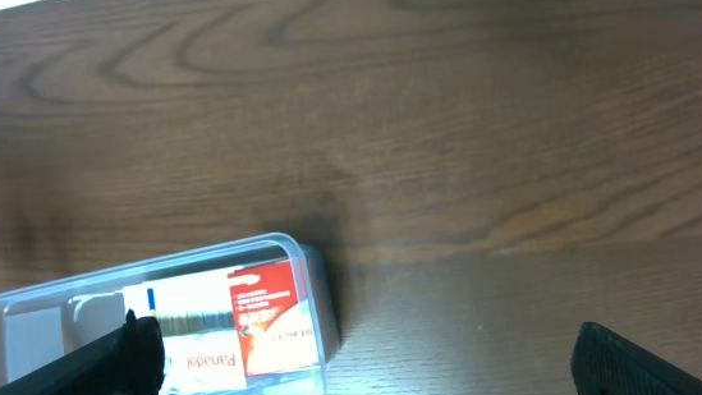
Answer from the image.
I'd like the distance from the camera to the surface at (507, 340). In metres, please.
~0.357 m.
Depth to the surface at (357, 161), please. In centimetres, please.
~40.2 cm.
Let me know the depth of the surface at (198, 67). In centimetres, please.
~44.9 cm.
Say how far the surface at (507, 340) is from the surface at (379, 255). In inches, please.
~5.3 in.
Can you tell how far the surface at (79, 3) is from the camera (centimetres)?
~49.2 cm.
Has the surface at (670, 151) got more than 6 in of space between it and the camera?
Yes.
